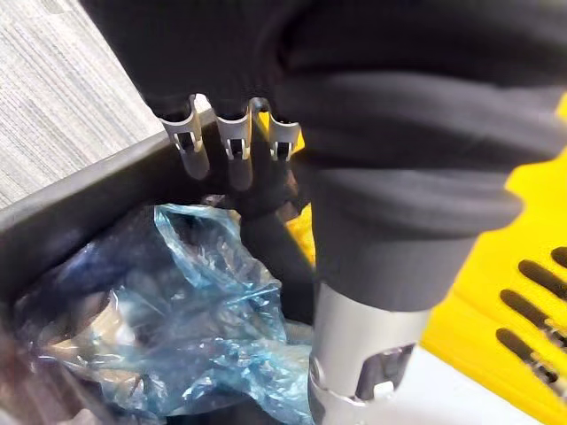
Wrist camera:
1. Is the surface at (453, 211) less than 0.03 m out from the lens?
No
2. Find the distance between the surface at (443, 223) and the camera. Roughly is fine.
0.06 m, roughly.
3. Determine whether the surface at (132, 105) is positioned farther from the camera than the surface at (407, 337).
Yes
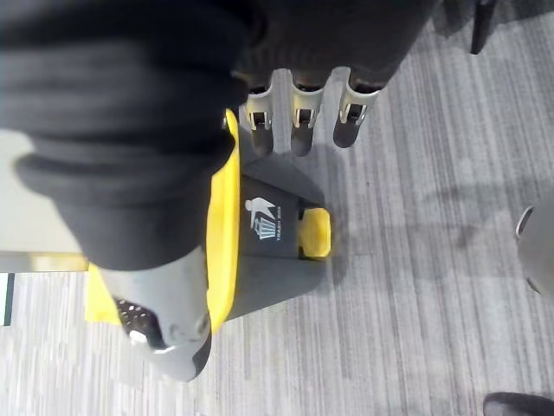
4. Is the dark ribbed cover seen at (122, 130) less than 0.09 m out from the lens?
Yes
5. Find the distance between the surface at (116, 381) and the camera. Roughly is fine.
1.02 m, roughly.
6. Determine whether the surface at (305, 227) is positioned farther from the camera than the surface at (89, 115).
Yes
